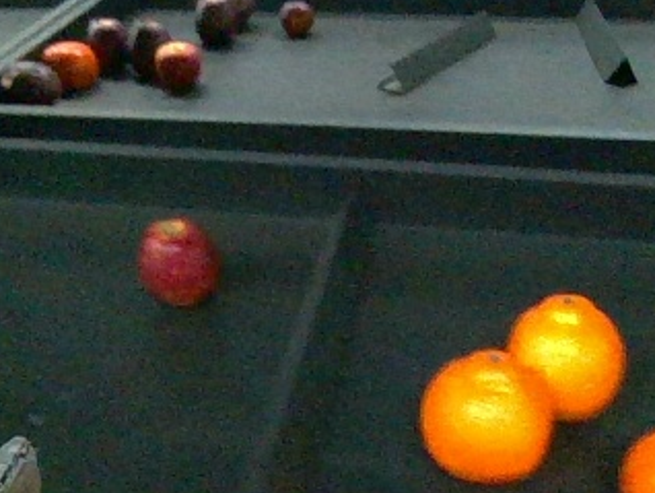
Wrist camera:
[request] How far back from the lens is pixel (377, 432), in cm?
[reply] 67.3 centimeters from the camera.
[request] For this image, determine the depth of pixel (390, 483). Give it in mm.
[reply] The camera is 623 millimeters from pixel (390, 483).
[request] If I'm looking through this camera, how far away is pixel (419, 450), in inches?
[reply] The camera is 25.7 inches from pixel (419, 450).
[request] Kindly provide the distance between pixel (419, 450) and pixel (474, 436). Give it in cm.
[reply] approx 8.0 centimeters
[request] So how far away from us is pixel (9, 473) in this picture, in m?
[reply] The depth is 0.088 meters.
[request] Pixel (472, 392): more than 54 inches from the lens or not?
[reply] No
